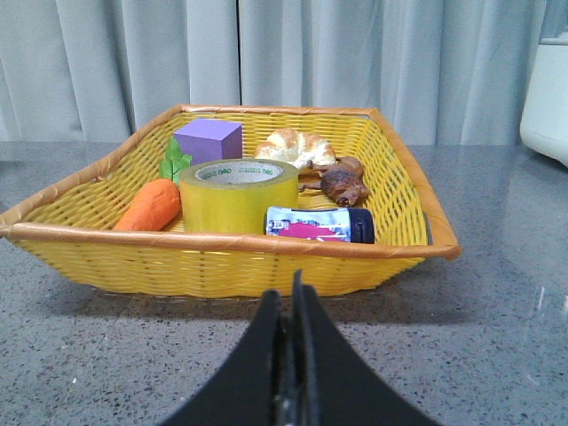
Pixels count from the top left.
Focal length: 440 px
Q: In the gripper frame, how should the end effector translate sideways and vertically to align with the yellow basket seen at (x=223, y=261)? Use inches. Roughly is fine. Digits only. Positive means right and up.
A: [-2, -2]
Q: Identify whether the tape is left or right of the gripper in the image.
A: left
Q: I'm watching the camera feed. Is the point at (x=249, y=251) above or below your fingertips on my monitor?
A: Above
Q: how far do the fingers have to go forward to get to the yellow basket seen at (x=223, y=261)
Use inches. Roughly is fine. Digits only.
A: 5
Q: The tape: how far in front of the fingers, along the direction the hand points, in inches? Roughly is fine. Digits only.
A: 9
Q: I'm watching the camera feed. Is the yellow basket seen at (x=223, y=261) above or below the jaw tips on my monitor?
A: Above
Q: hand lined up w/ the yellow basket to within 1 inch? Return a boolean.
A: False
